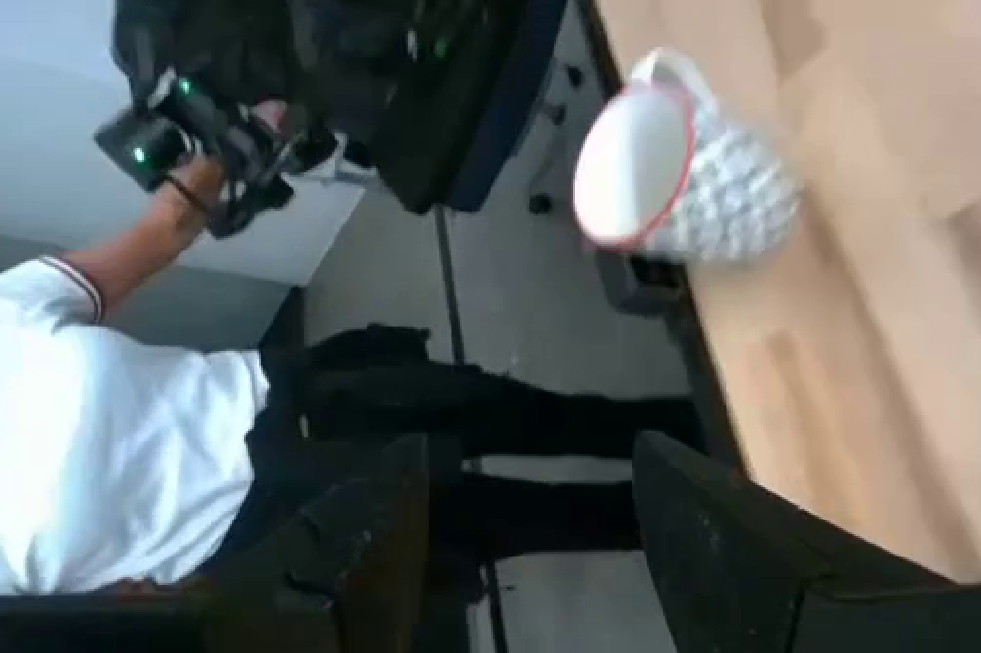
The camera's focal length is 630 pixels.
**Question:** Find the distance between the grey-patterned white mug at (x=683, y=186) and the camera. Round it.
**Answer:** 12 inches

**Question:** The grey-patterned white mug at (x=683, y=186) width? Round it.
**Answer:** 4 inches

